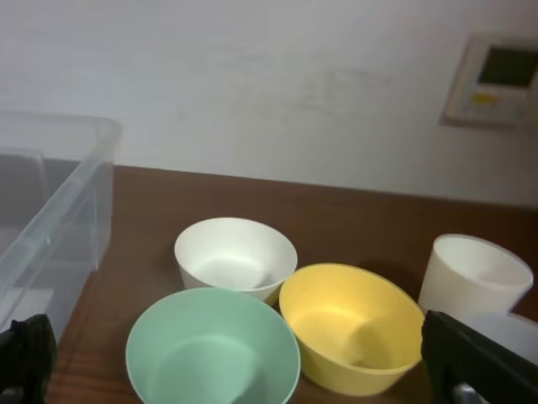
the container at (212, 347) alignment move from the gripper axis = Left 15 mm, then down 165 mm
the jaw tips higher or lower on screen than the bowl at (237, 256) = Lower
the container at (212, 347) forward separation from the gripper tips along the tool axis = 152 mm
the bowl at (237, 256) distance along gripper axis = 277 mm
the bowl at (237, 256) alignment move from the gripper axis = Right 6 mm, then down 157 mm
